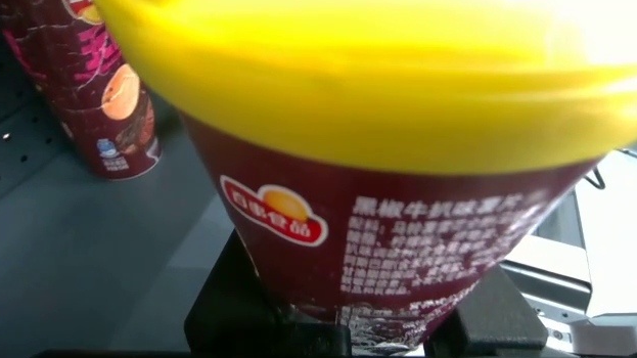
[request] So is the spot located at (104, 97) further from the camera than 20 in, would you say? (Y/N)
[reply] N
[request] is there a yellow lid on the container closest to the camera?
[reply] yes, it has a yellow lid
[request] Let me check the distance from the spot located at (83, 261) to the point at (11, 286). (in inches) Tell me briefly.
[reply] They're about 1.7 in apart.
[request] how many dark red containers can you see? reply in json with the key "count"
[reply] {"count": 2}
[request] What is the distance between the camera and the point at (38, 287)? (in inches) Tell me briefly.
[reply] The camera is 9.2 in from the point at (38, 287).
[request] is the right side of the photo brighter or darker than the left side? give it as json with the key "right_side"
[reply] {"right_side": "brighter"}
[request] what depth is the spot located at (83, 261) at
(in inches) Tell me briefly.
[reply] Approximately 9.9 in.
